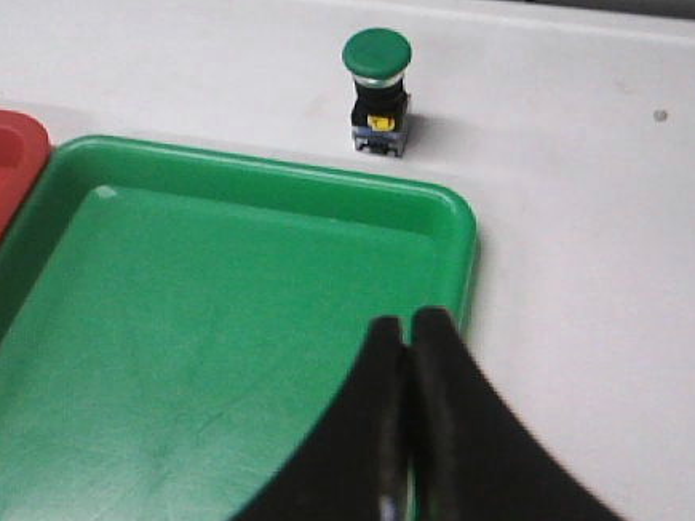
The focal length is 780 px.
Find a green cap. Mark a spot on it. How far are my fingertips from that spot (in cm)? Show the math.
Where the fingertips would meet: pixel (422, 374), depth ≈ 11.7 cm
Green cap: pixel (377, 53), depth ≈ 42.7 cm
Ahead = object depth − fingertip depth = 42.7 − 11.7 = 31.0 cm
Right of the fingertips ≈ -1.6 cm
Down from the fingertips ≈ -8.9 cm
Distance = √(ahead² + right² + down²) = √(31.0² + (-1.6)² + (-8.9)²) = 32.3 cm
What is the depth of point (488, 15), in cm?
55.7
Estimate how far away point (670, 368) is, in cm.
39.5
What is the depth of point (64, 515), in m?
0.355
